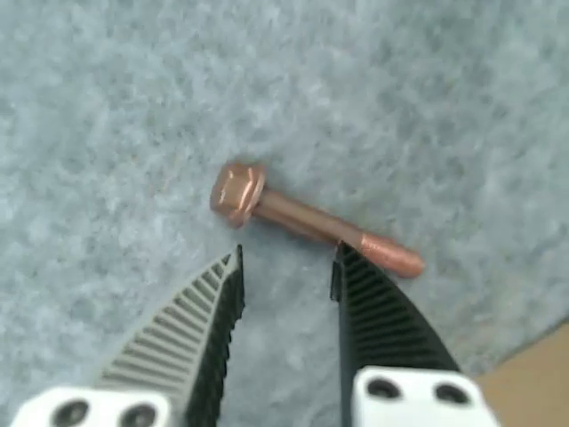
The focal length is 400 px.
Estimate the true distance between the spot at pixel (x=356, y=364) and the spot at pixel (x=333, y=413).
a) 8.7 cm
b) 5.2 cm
a
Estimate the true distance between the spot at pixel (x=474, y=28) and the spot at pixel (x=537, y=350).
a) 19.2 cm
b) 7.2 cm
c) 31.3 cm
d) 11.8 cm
d
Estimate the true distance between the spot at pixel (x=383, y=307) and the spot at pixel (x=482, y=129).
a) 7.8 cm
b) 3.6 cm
a
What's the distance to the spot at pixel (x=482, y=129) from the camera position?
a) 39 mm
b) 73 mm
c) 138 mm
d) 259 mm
c
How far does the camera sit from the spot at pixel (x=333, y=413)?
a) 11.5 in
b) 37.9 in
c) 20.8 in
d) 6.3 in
d
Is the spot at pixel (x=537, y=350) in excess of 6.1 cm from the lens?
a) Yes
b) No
a
